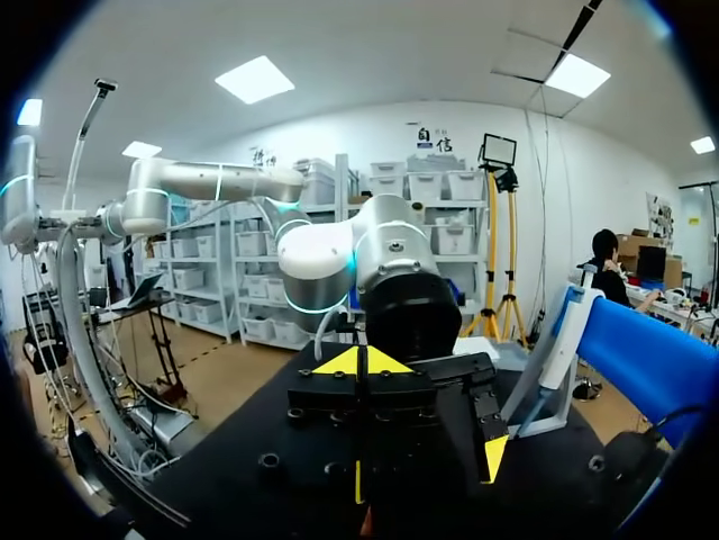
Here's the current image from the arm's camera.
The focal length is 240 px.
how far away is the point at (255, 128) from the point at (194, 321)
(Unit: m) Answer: 2.68
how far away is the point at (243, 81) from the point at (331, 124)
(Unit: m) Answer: 1.14
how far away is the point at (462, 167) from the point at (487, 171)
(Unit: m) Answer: 0.66
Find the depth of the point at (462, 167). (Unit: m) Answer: 2.10
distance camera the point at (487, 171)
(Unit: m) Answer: 1.51
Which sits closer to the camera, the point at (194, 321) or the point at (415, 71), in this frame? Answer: point at (415, 71)
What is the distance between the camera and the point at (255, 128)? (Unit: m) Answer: 2.56
